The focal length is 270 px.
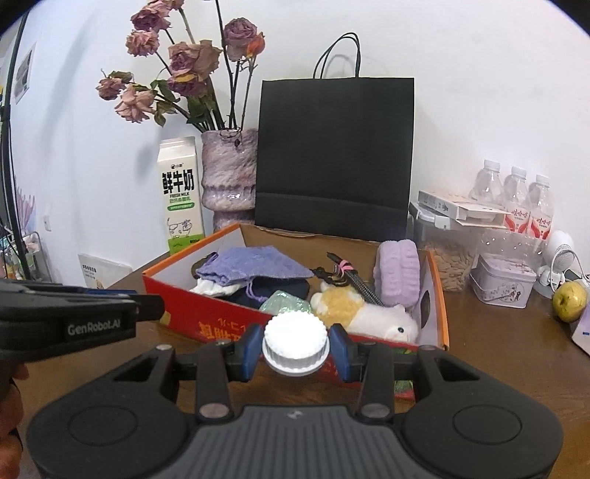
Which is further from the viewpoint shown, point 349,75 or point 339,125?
point 349,75

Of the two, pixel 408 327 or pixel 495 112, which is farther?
pixel 495 112

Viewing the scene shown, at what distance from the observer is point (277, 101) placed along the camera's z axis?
0.384 m

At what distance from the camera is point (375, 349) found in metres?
0.091

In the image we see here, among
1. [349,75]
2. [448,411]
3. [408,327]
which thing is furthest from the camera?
[349,75]

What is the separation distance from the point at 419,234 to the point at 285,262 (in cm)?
20.6

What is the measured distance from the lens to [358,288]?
30.0 cm

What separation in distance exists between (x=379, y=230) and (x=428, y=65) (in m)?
0.337

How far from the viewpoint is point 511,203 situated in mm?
381

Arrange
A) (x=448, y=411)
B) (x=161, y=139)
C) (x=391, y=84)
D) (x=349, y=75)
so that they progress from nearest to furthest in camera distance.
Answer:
(x=448, y=411) → (x=391, y=84) → (x=349, y=75) → (x=161, y=139)

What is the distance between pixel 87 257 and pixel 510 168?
138.7 cm

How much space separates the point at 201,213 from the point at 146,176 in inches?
13.27

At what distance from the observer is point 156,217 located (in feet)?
2.274

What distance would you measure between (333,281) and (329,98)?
275 mm

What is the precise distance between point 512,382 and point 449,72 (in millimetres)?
502

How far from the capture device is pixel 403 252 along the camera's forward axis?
346 millimetres

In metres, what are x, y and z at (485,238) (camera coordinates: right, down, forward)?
(0.333, -0.049, 0.400)

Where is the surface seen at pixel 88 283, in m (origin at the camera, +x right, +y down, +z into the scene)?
(-0.935, 0.080, 0.973)

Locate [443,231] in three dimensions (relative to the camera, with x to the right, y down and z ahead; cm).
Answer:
(21.7, -5.2, 36.4)

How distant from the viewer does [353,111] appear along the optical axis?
349 mm

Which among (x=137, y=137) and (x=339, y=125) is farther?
(x=137, y=137)

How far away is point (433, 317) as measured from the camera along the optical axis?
9.76 inches

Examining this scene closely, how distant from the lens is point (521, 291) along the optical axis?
1.100 feet
